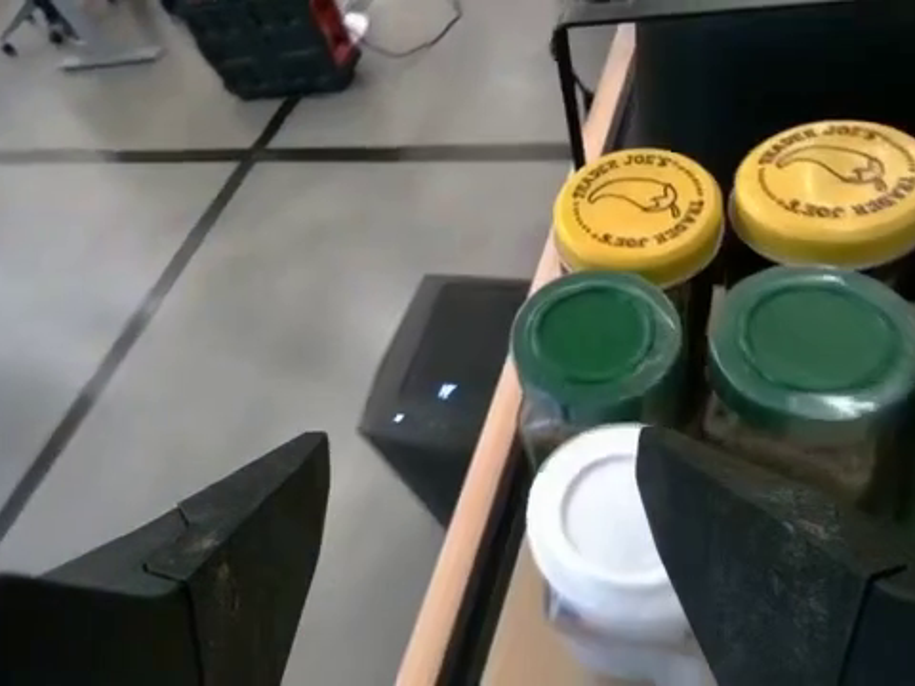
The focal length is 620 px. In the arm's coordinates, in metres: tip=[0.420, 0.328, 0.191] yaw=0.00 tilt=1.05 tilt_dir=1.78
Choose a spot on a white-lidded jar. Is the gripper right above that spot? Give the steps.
White-lidded jar: at (614, 612)
Where the gripper would land: (531, 524)
Gap right in the image ≈ 0.014 m
Gap up in the image ≈ -0.019 m
Image right, in the arm's axes = (cos(yaw), sin(yaw)) = (cos(0.00), sin(0.00)) = (1.000, 0.000)
Image up, in the arm's axes = (-sin(yaw), cos(yaw)) = (0.000, 1.000)
Move = gap right × image right + gap up × image up = 0.014 × (1.000, 0.000) + (-0.019) × (0.000, 1.000) = (0.014, -0.019) m
Target = tip + move = (0.420, 0.328) + (0.014, -0.019) = (0.434, 0.309) m
Length of the move = √(0.014² + (-0.019)²) = 0.024 m
Lined up (within 0.02 m)? 0.024 ≥ 0.02, so no
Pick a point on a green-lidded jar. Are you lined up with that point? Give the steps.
Green-lidded jar: at (599, 322)
Where the gripper would land: (531, 524)
Gap right in the image ≈ 0.024 m
Gap up in the image ≈ 0.050 m
Image right, in the arm's axes = (cos(yaw), sin(yaw)) = (cos(0.00), sin(0.00)) = (1.000, 0.000)
Image up, in the arm's axes = (-sin(yaw), cos(yaw)) = (0.000, 1.000)
Move = gap right × image right + gap up × image up = 0.024 × (1.000, 0.000) + 0.050 × (0.000, 1.000) = (0.024, 0.050) m
Target = tip + move = (0.420, 0.328) + (0.024, 0.050) = (0.444, 0.378) m
Length of the move = √(0.024² + 0.050²) = 0.055 m
Lined up (within 0.02 m)? 0.055 ≥ 0.02, so no
